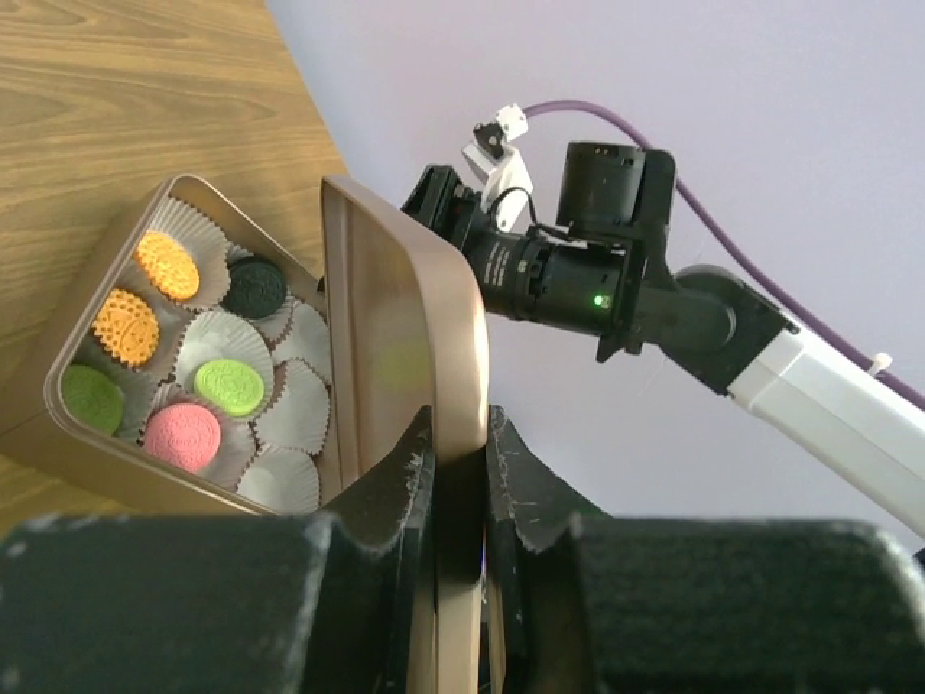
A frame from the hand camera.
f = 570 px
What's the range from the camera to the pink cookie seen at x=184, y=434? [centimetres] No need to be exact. about 32 centimetres
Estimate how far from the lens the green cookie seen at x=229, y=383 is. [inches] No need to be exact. about 14 inches
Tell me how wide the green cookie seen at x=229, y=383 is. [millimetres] about 44 millimetres
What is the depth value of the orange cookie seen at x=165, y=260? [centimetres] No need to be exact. about 36 centimetres
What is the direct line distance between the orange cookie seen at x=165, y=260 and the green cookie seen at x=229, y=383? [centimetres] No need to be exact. about 9 centimetres
